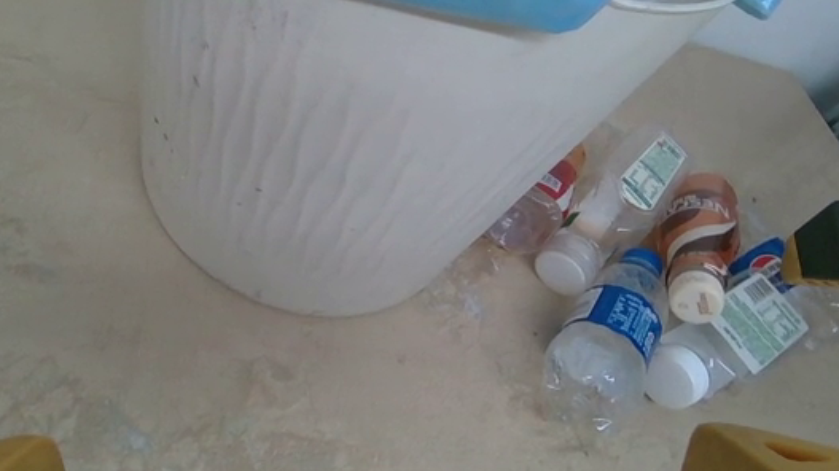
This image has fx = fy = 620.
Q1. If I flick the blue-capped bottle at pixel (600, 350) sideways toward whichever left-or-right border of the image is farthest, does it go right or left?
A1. left

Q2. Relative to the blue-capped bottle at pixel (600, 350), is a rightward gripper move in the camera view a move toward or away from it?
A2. toward

